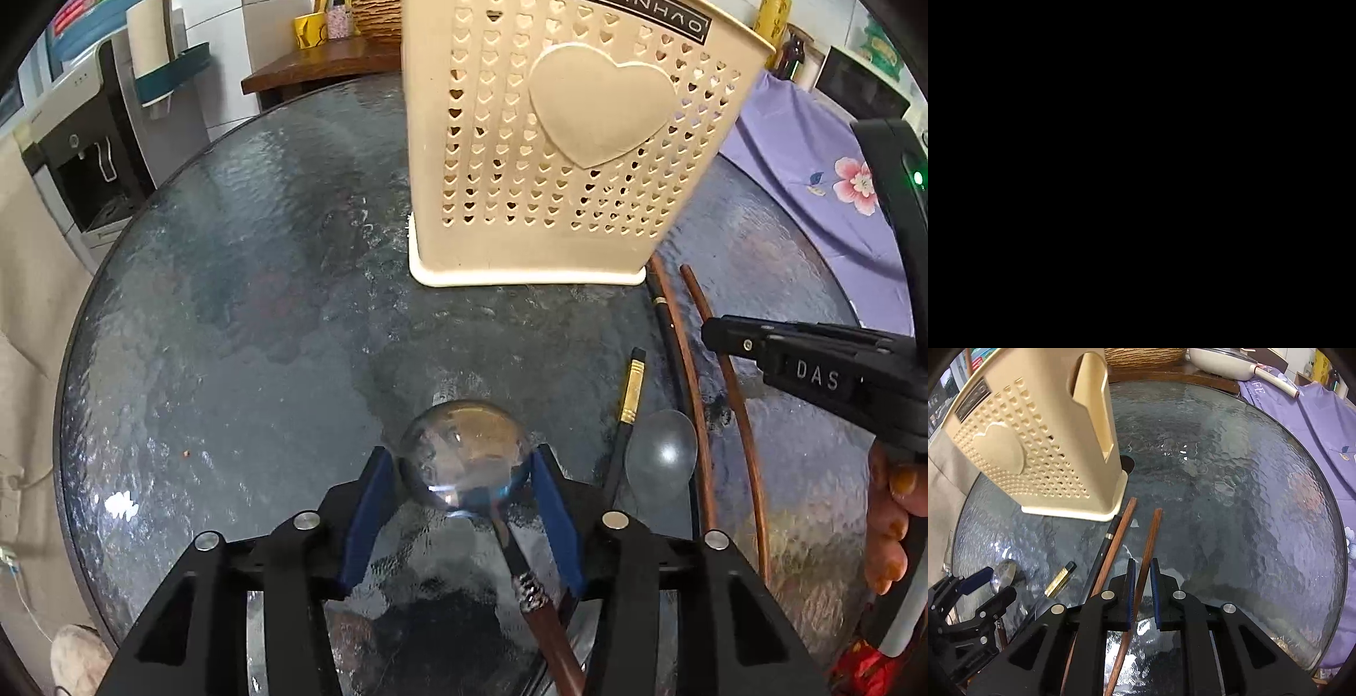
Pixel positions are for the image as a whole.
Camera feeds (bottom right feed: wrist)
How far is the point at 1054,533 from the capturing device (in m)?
0.158

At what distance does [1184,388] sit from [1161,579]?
0.446 meters

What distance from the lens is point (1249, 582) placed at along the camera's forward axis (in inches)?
4.69

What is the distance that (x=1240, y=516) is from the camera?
148mm

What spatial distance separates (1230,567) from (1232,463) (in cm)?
13.2

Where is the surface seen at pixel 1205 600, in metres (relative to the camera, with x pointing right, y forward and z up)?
(0.053, 0.118, -0.066)

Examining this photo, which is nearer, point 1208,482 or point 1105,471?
point 1105,471

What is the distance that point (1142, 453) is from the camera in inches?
7.73

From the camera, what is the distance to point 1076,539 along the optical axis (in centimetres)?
15.2

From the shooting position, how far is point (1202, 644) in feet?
0.149

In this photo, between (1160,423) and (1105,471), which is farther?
(1160,423)

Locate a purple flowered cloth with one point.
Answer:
(1315, 428)

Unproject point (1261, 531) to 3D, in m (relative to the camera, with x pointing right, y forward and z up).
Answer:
(0.124, 0.138, -0.011)

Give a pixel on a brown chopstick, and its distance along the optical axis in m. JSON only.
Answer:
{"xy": [1152, 535], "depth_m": 0.146}

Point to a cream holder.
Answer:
(1035, 454)

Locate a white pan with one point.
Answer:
(1222, 363)

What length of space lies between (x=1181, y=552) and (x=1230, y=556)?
4.7 centimetres

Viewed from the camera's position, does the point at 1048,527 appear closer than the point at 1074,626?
No

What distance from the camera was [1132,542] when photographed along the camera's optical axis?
147 millimetres

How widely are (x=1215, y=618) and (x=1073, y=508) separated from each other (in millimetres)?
147

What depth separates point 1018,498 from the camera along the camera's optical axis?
0.466ft
